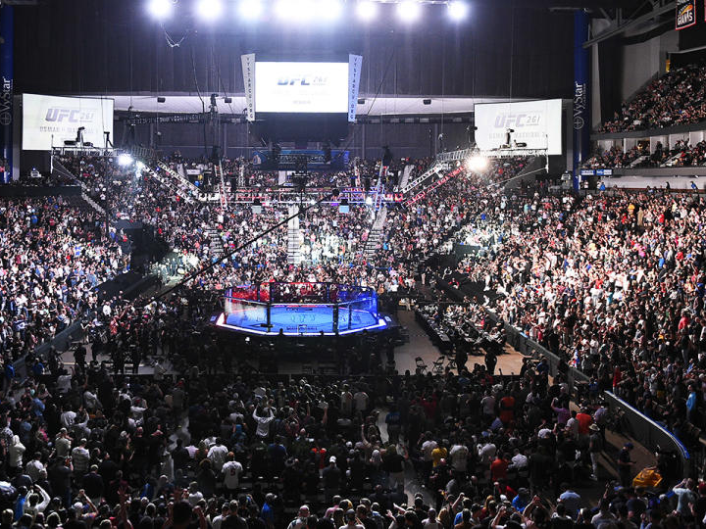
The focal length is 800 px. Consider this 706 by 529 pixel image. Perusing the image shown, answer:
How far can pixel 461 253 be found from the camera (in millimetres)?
33786

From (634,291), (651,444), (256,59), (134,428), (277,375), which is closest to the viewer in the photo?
(134,428)

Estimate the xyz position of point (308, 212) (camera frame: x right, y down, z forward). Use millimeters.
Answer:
(-2104, -2468, 37566)

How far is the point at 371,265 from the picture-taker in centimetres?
3081

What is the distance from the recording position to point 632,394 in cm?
1598

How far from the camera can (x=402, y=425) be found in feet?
46.0

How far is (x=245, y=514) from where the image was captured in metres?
8.21

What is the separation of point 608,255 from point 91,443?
58.8ft

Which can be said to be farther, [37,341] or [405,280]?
[405,280]

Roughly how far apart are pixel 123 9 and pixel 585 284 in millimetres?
22697

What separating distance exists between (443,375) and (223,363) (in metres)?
5.14

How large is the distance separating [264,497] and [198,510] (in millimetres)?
2663

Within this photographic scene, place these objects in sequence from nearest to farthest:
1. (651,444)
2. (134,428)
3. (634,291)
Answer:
(134,428)
(651,444)
(634,291)

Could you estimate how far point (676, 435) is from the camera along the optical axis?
13.5 m

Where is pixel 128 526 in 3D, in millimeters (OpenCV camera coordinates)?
(-2315, 2713, 8153)

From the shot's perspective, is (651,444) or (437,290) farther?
(437,290)

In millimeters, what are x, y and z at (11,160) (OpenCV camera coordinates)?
(-15548, -4757, 35599)

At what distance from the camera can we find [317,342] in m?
20.9

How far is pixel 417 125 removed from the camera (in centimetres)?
4915

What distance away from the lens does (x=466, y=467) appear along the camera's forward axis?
1157 cm

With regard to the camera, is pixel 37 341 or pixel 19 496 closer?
pixel 19 496

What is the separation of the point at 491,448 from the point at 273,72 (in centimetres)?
1883

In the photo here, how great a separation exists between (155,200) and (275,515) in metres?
30.0
